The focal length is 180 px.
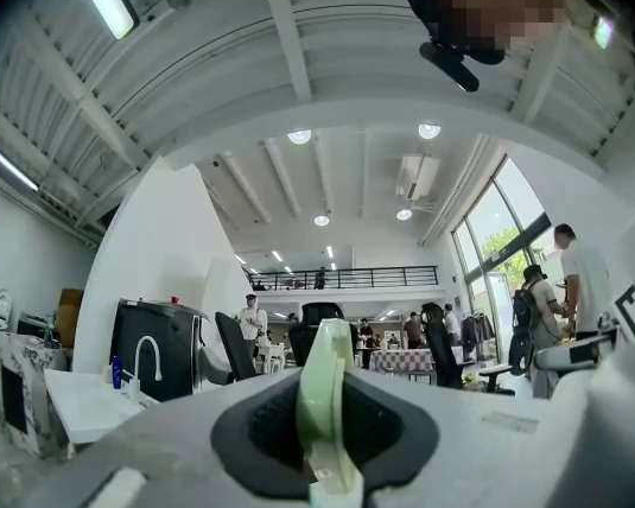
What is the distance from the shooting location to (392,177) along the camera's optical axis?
17.811 feet

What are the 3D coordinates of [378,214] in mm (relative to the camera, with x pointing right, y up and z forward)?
(2395, 1609, 6930)

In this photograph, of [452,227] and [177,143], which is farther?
[452,227]

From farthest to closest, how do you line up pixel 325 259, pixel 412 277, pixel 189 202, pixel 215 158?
pixel 325 259
pixel 412 277
pixel 215 158
pixel 189 202

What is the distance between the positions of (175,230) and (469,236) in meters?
7.072

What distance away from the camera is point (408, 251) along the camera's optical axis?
637.2 centimetres

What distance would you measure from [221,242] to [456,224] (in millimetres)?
6766

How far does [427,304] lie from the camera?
3.924 ft

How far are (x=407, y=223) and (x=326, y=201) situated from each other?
326.2 centimetres

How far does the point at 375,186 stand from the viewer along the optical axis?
5.830 meters

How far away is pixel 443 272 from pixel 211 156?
687.8cm

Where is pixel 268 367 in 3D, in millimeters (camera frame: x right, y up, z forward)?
(-1093, -2519, 3432)

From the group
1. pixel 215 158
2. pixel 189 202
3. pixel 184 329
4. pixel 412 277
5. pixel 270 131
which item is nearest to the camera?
pixel 184 329

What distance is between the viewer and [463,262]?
4775mm

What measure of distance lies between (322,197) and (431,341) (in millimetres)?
6238

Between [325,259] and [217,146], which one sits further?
[325,259]

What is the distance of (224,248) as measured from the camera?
3.531 m

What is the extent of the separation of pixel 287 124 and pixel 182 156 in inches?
40.65

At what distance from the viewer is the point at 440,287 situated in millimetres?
5400

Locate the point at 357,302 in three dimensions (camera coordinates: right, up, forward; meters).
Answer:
(1.389, -1.629, 5.872)

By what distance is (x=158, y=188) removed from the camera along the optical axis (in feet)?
5.477

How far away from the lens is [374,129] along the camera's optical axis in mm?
4153

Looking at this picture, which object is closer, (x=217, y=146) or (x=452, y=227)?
(x=217, y=146)
